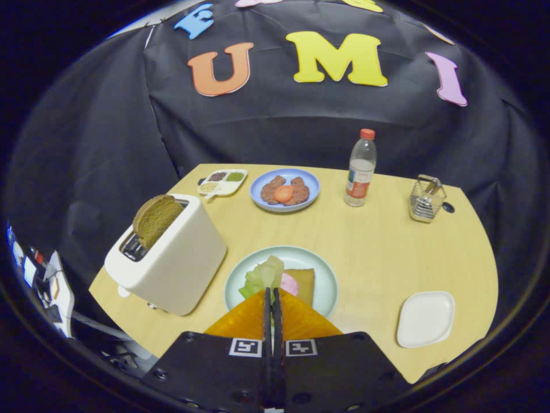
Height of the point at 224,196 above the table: 0.0 cm
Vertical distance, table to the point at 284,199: 2.2 cm
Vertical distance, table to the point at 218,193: 1.8 cm
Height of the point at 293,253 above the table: 2.0 cm
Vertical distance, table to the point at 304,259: 1.9 cm
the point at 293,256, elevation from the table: 1.6 cm
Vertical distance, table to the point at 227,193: 1.6 cm
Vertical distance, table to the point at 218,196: 0.0 cm
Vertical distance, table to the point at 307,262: 1.8 cm
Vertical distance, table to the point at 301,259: 1.8 cm
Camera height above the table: 33.8 cm
